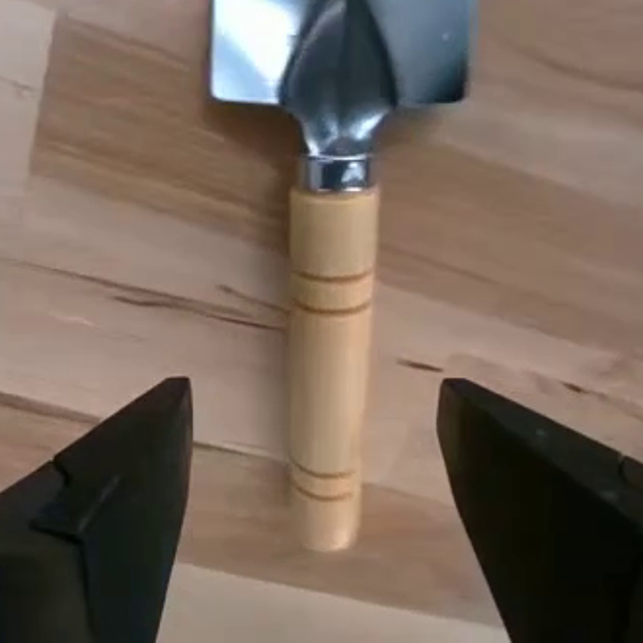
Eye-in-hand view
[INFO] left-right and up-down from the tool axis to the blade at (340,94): 0.1 in to the right, 1.9 in up
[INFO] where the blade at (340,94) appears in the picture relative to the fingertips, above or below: above
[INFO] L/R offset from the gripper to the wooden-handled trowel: 0.1 in to the right
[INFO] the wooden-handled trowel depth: 4.4 in
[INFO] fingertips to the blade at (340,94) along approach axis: 1.0 in
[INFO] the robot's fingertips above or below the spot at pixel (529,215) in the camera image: below
